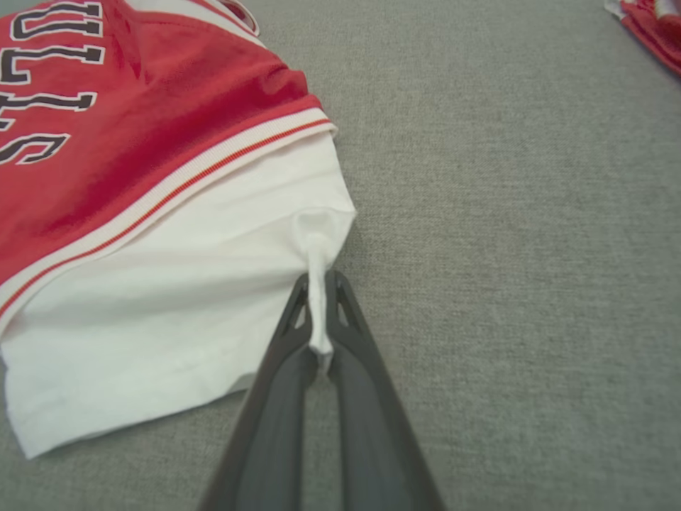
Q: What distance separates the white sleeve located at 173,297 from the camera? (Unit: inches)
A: 4.5 inches
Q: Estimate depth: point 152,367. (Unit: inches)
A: 4.4 inches
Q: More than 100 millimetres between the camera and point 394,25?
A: Yes
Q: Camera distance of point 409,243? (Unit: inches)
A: 5.2 inches
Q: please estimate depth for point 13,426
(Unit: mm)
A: 102 millimetres
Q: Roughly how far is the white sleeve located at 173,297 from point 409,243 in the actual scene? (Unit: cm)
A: 8.6 centimetres
